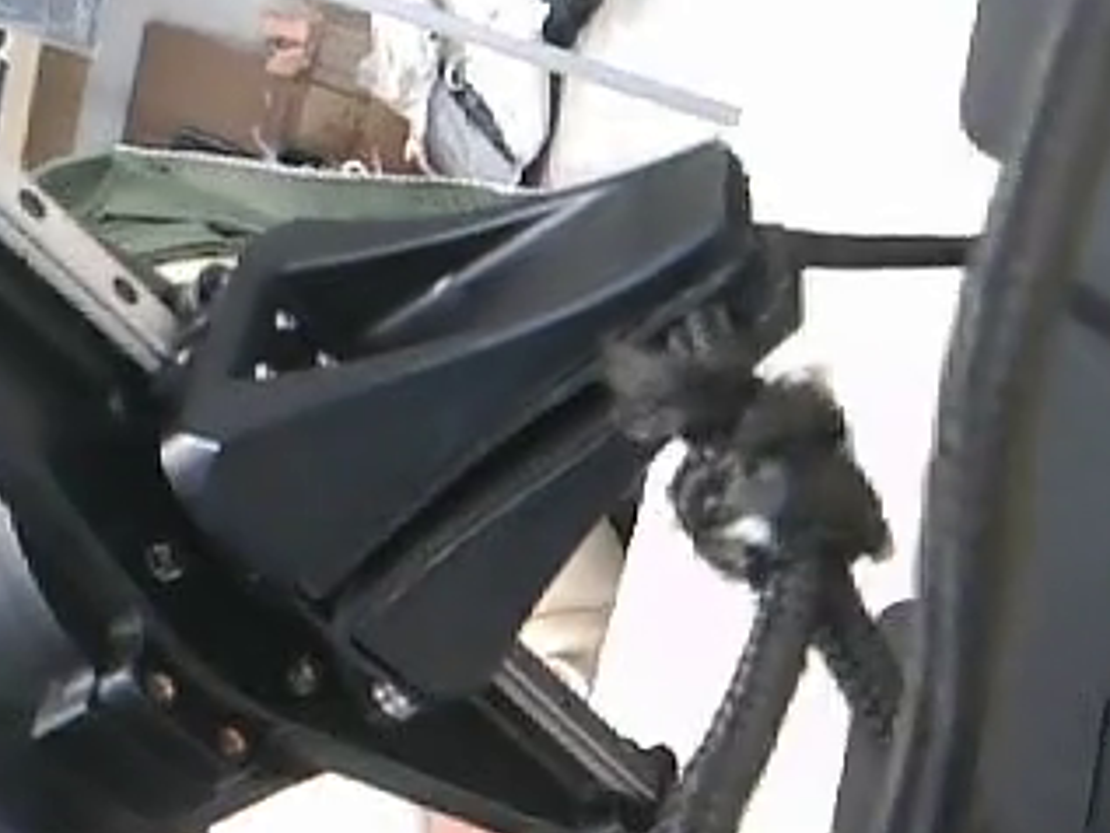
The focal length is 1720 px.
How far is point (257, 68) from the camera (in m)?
4.714
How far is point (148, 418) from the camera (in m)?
0.235
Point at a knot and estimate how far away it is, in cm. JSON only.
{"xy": [765, 498], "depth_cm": 17.2}
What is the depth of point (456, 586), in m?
0.235
